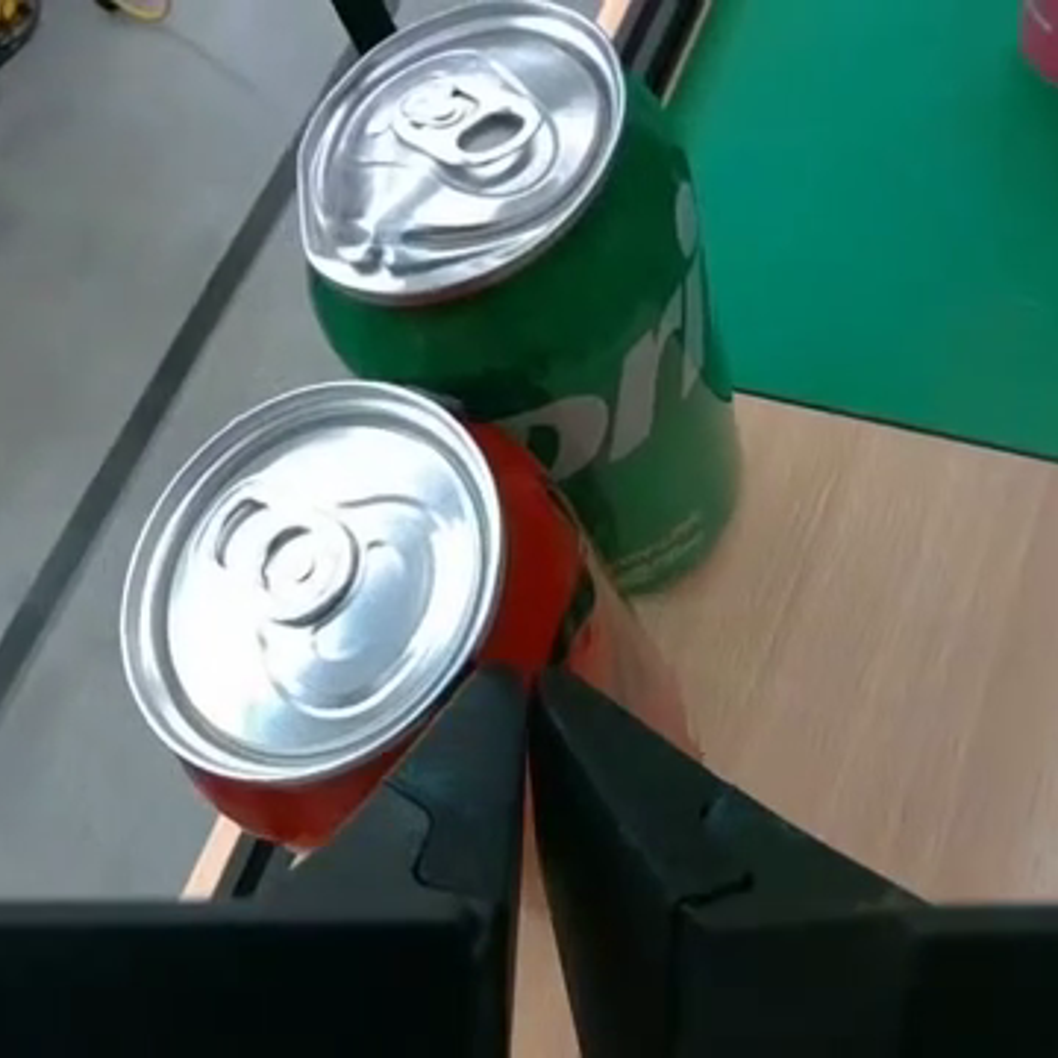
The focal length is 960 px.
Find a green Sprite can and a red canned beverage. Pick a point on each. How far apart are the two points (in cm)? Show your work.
Green Sprite can: at (498, 204), depth ≈ 12.8 cm
Red canned beverage: at (365, 559), depth ≈ 11.4 cm
Offset in the image plane ≈ 5.1 cm
Depth offset = 12.8 − 11.4 = 1.4 cm
Distance = √(offset in the image plane² + depth offset²) = √(5.1² + 1.4²) = 5.3 cm
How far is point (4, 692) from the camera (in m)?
1.460
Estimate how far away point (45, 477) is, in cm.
161.0
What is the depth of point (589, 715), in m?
0.089
